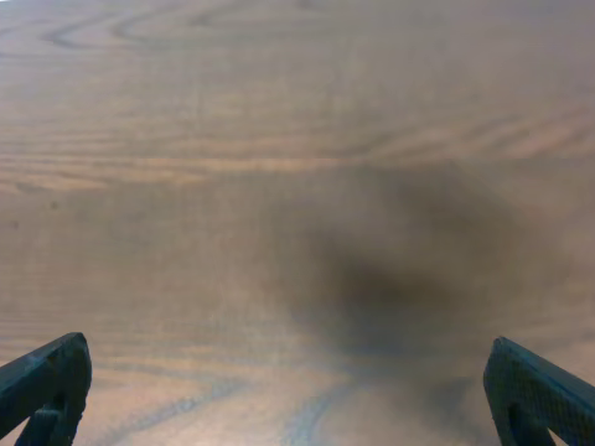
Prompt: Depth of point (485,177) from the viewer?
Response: Approx. 0.345 m

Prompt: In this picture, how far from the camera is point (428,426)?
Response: Approx. 0.258 m

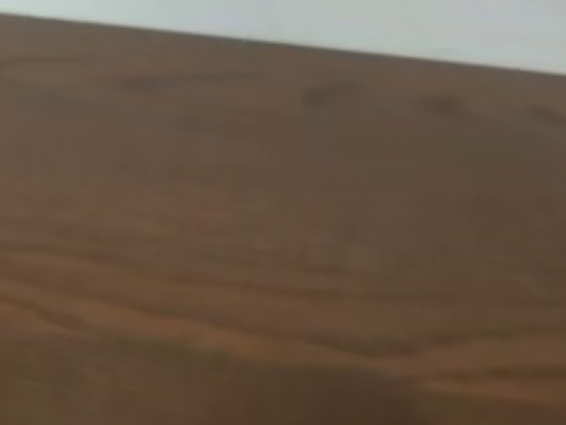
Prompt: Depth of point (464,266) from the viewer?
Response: Approx. 0.398 m

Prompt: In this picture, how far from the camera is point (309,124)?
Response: Approx. 0.499 m

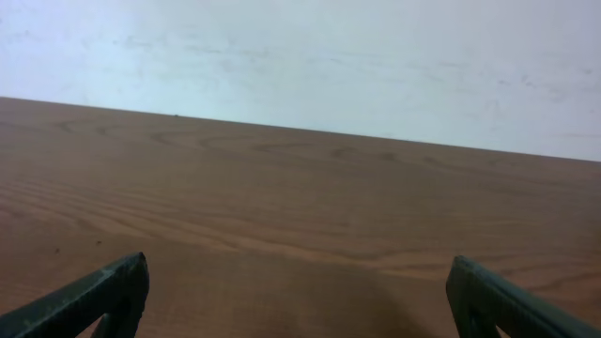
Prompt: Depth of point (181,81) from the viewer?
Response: Approx. 0.590 m

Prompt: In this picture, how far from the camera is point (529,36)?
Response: Approx. 0.470 m

